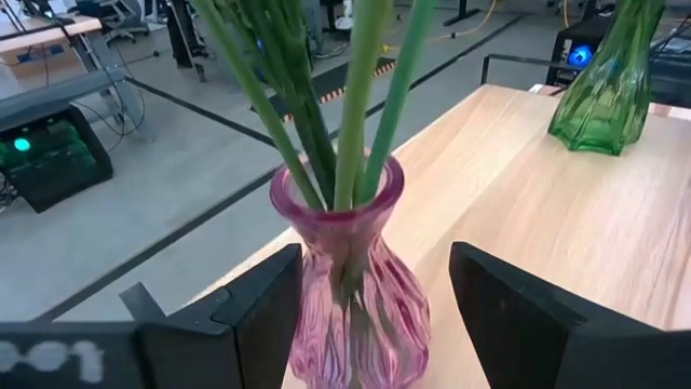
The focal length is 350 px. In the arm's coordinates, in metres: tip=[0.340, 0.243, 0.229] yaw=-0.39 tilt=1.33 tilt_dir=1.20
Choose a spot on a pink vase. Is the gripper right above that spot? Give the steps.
Pink vase: pixel (361, 340)
Where the gripper would land: (380, 259)
Gap right in the image ≈ -0.007 m
Gap up in the image ≈ -0.014 m
Image right, in the arm's axes = (cos(yaw), sin(yaw)) = (cos(-0.39), sin(-0.39)) = (0.925, -0.380)
Image up, in the arm's axes = (-sin(yaw), cos(yaw)) = (0.380, 0.925)
Move = gap right × image right + gap up × image up = -0.007 × (0.925, -0.380) + (-0.014) × (0.380, 0.925) = (-0.012, -0.010) m
Goal = tip + move = (0.340, 0.243) + (-0.012, -0.010) = (0.328, 0.233) m
Distance to move = √((-0.012)² + (-0.010)²) = 0.016 m
Lined up (within 0.02 m)? 0.016 < 0.02, so yes
